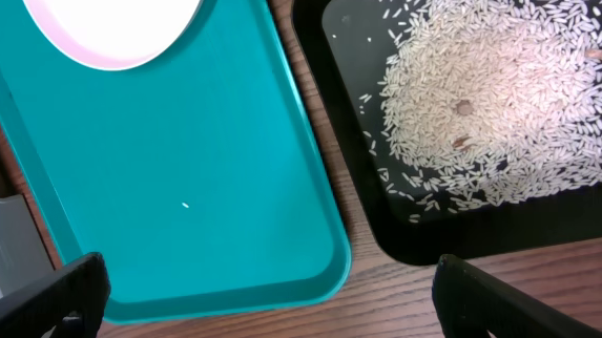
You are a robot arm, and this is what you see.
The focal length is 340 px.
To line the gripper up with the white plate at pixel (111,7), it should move 0.130m to the left and 0.060m up.
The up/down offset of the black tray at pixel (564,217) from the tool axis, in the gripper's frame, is 0.048m down.
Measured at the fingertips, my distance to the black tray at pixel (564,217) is 0.200m.
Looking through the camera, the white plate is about 0.276m away.
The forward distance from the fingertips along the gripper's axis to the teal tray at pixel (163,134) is 0.201m.
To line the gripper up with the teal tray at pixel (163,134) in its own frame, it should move 0.093m to the left and 0.041m down.
